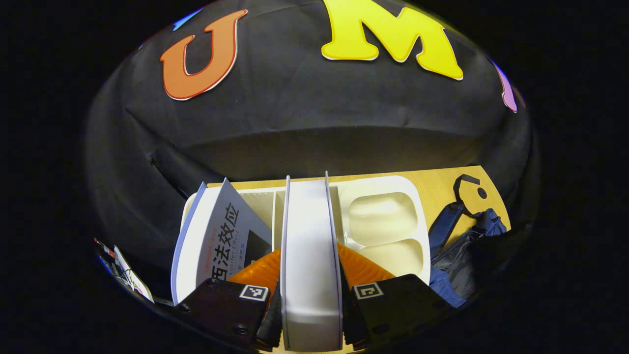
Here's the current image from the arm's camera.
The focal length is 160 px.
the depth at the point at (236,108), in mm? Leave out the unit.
284
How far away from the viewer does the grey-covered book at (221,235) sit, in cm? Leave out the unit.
11
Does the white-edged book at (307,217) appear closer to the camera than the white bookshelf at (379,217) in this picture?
Yes.
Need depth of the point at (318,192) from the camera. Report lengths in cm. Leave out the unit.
16
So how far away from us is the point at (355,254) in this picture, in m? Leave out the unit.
0.11
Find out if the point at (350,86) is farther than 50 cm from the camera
No.
